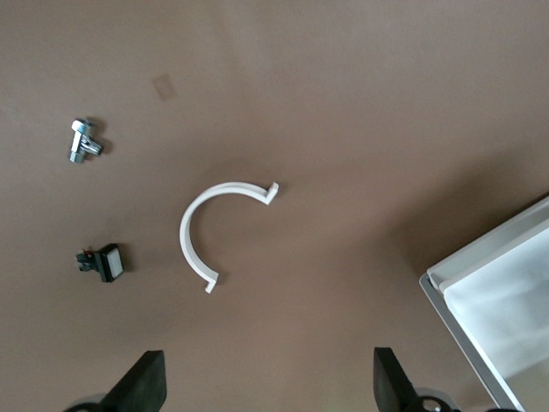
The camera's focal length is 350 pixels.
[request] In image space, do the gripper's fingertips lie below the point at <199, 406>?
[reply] no
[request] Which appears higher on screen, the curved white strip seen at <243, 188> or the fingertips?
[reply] the curved white strip seen at <243, 188>
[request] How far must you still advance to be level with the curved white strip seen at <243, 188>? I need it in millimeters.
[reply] 333 mm
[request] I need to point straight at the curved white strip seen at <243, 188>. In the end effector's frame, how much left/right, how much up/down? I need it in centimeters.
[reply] 6.0 cm to the left and 8.0 cm up
